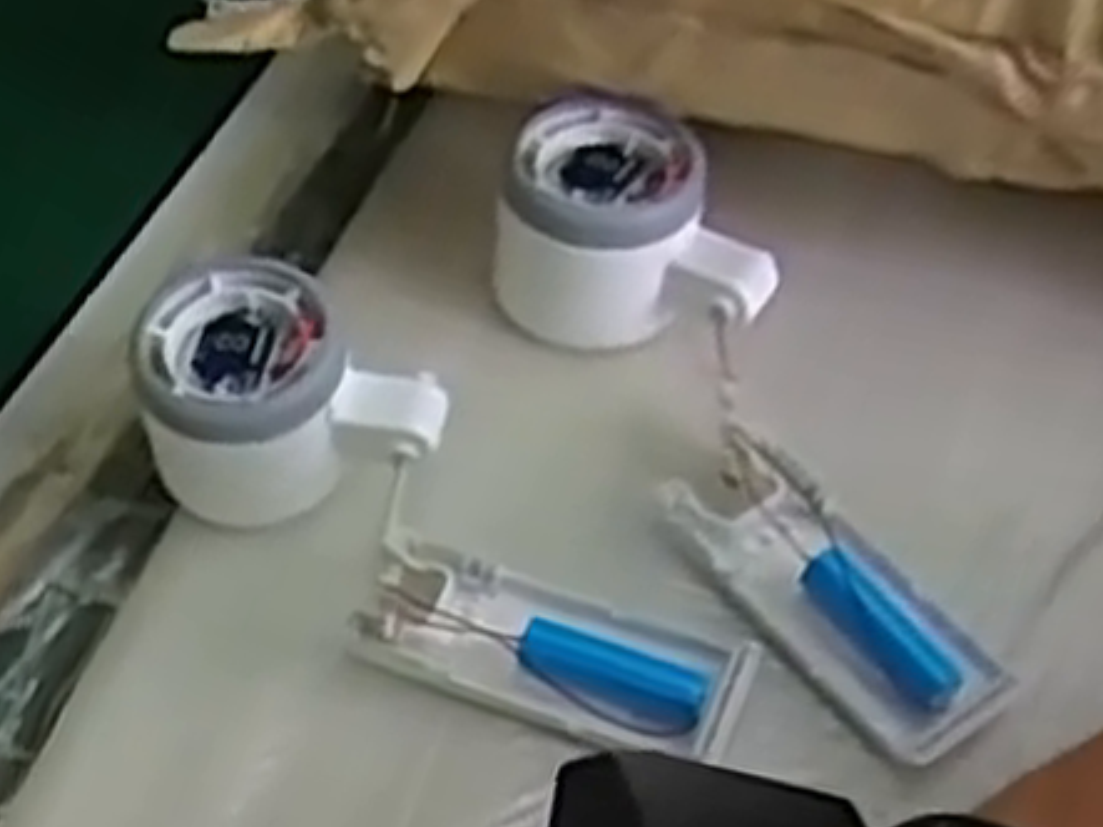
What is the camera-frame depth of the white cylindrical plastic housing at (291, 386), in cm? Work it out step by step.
Edge pixels: (132, 392), (445, 392)
Actual size across the line of sight ≈ 8.9 cm
Size in pixels = 445 − 132 = 313 px
Focal length ≈ 1930 px
Distance = focal length × actual size ÷ size in pixels = 1930 × 8.9 ÷ 313 = 54.9 cm
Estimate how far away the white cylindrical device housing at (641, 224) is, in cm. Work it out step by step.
Edge pixels: (490, 270), (778, 270)
Actual size across the line of sight ≈ 8.6 cm
Size in pixels = 778 − 490 = 288 px
Distance = focal length × actual size ÷ size in pixels = 1930 × 8.6 ÷ 288 = 57.6 cm
